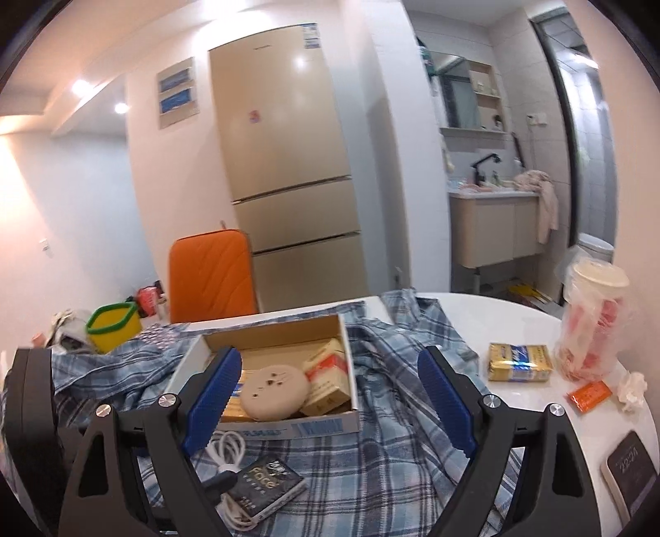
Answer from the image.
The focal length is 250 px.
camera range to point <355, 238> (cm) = 111.1
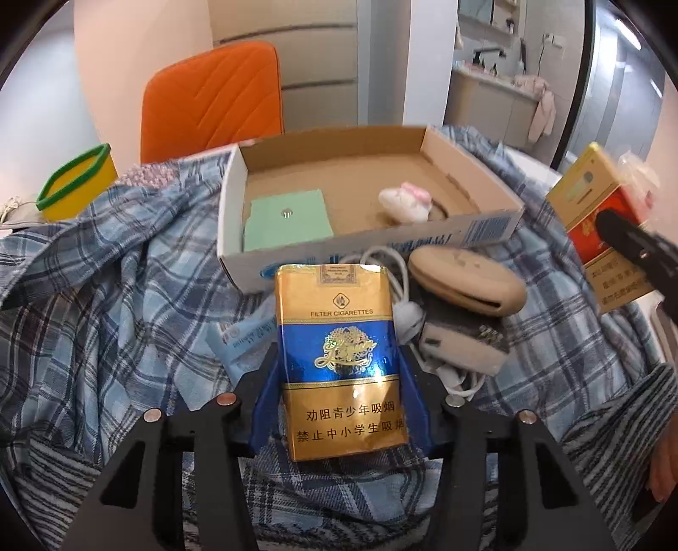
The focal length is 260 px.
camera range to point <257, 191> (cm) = 25.2
